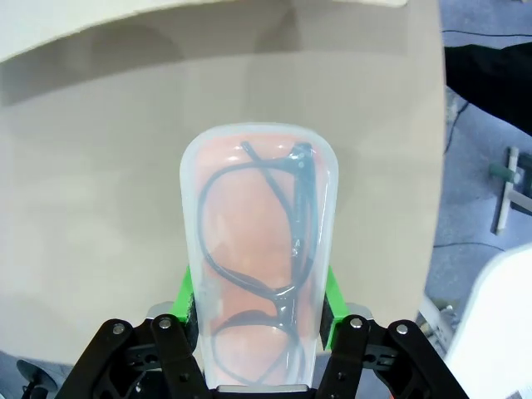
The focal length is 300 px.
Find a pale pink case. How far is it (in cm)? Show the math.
Pixel: (250, 200)
Opposite edges: (189, 256), (329, 252)
Span in pixels = sqrt((329 - 189)^2 + (256 - 252)^2) = 140 px
Real span: about 5.6 cm
Distance = focal length * real span / span in pixels = 300 * 5.6 / 140 = 12.0 cm
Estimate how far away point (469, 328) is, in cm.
34.4
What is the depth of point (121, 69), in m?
0.191
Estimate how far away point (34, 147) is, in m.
0.203
